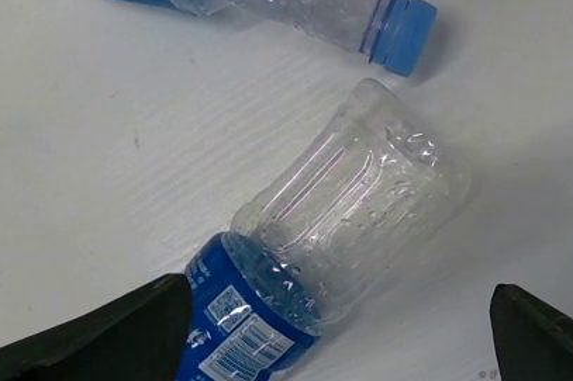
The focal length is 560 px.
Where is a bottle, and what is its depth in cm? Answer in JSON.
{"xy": [278, 283], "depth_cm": 22.8}
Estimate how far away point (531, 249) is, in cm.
25.9
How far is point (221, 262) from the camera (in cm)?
22.4
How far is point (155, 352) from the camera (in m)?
0.125
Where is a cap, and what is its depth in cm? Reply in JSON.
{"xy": [408, 20], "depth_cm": 22.5}
